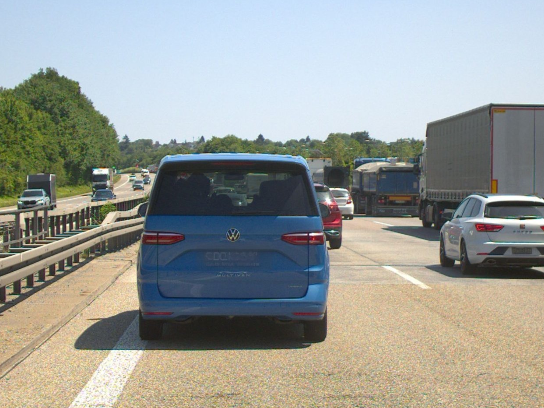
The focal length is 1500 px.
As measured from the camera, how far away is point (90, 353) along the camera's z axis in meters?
13.8

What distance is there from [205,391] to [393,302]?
8.88m

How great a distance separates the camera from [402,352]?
14.1 metres

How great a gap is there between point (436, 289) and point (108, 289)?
505 cm

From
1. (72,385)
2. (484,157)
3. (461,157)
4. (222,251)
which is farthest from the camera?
(461,157)

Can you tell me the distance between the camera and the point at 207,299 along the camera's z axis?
13962mm

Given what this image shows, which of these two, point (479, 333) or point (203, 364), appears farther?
point (479, 333)

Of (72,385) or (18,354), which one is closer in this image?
(72,385)

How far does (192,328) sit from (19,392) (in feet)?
11.7

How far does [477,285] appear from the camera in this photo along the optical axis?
932 inches

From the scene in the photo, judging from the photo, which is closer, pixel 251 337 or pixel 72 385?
pixel 72 385

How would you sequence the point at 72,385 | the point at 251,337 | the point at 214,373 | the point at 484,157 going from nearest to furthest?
the point at 72,385
the point at 214,373
the point at 251,337
the point at 484,157

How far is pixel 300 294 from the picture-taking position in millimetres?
13982

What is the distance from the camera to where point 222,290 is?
13.9 metres

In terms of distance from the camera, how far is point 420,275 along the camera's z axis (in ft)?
84.3

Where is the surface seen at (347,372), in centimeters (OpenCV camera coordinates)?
(63, 140, 1253)

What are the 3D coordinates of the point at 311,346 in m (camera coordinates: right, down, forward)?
(0.38, 1.38, 14.66)

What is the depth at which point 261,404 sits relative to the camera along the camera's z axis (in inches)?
419

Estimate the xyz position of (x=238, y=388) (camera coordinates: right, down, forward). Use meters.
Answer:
(-0.25, 1.40, 11.47)

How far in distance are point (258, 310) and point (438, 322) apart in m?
3.79

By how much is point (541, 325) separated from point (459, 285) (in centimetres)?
631

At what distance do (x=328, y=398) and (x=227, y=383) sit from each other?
1.10 meters

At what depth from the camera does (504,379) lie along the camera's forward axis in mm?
12129
